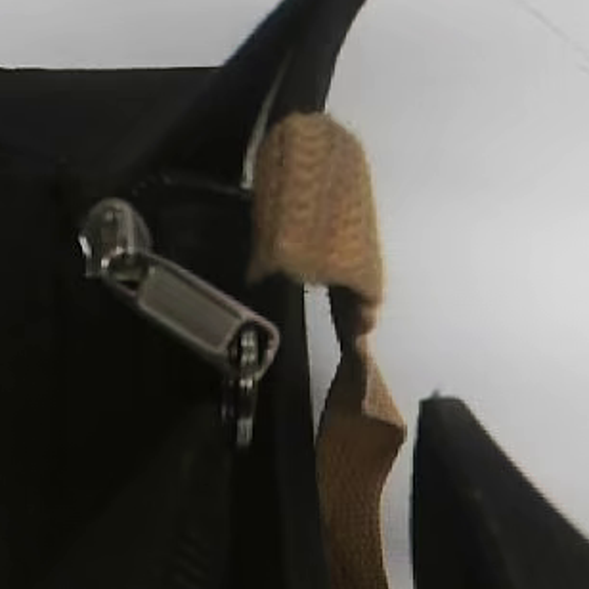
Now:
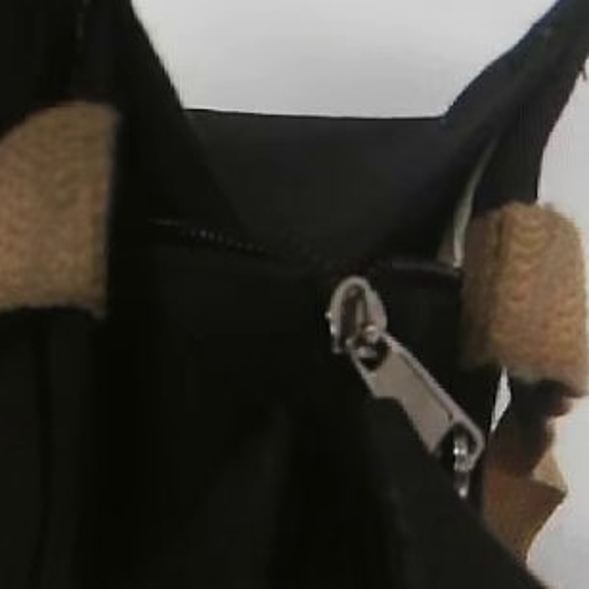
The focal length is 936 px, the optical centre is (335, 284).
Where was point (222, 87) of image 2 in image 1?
[55, 36]
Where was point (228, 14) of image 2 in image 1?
out of view
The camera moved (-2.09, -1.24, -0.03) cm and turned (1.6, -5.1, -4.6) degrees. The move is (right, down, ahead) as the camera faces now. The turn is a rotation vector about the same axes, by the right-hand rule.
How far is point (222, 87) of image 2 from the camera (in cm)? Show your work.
Match in image 1: (55, 36)
Lens distortion: small
Corrected for the turn = (55, 36) rotated by (-1.6, 5.1, 4.6) degrees = (164, 51)
Parallax in x = 164 - 222 = -58 px
Pixels from centre = 164 - 335 = -171 px
Depth = (focal length × move right - pixels from centre × move ahead) / parallax = (936 × (-2.09) - (-171) × (-0.03)) / (-58) = (-1956.24 - 5.13) / (-58) = -1961.37 / (-58) = 33.8 cm
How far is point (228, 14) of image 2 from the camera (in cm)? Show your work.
Match in image 1: out of view, so can't triangulate
Depth ≈ 35.5 cm
